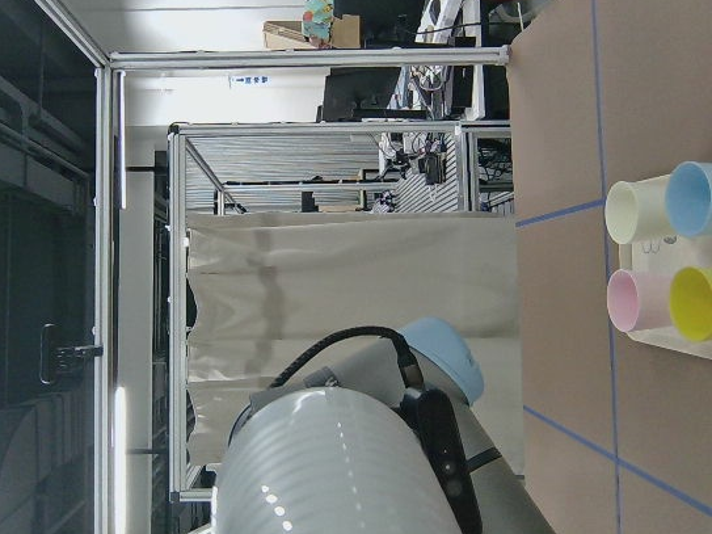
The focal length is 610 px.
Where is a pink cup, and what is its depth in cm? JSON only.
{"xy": [637, 295], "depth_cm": 69.8}
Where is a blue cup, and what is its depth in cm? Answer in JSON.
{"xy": [690, 184], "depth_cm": 62.2}
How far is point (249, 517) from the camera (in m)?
0.218
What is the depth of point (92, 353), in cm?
129.2
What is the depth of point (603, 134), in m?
0.945
